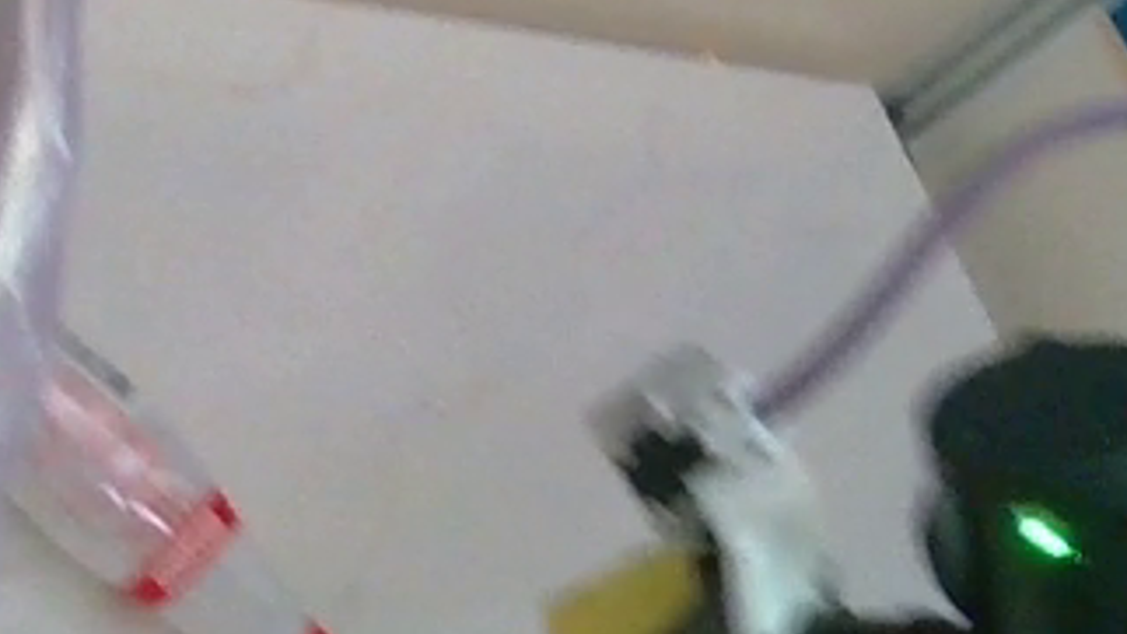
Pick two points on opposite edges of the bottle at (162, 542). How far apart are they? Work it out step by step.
Actual size: about 4.6 cm
Edge pixels: (117, 588), (216, 489)
Size in pixels = sqrt((216 - 117)^2 + (588 - 489)^2) = 140 px
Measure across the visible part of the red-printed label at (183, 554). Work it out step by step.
Actual size: about 4.4 cm
Edge pixels: (138, 599), (233, 505)
Size in pixels = sqrt((233 - 138)^2 + (599 - 505)^2) = 134 px
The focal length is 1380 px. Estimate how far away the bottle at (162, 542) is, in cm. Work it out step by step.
Distance from the camera = focal length * actual size / size in pixels = 1380 * 4.6 / 140 = 45.3 cm
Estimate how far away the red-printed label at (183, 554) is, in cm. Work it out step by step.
Distance from the camera = focal length * actual size / size in pixels = 1380 * 4.4 / 134 = 45.3 cm
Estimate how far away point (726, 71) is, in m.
0.849
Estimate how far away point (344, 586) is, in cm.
52.6
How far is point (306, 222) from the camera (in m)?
0.612
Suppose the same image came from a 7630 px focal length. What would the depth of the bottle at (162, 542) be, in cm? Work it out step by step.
Distance from the camera = focal length * actual size / size in pixels = 7630 * 4.6 / 140 = 250.7 cm
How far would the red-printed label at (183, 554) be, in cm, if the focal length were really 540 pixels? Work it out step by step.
Distance from the camera = focal length * actual size / size in pixels = 540 * 4.4 / 134 = 17.7 cm
